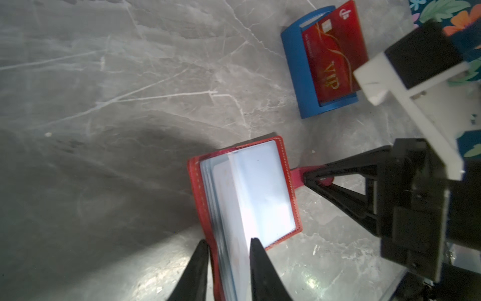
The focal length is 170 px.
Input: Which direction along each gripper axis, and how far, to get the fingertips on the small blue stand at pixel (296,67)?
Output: Right 8.3 centimetres, up 8.2 centimetres, forward 16.4 centimetres
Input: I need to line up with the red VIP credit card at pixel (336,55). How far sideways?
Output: Right 12.1 centimetres
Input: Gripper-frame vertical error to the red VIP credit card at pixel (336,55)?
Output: Up 9.4 centimetres
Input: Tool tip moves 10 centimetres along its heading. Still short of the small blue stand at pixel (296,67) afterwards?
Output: Yes
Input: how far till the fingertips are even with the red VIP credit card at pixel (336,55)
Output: 15.2 centimetres
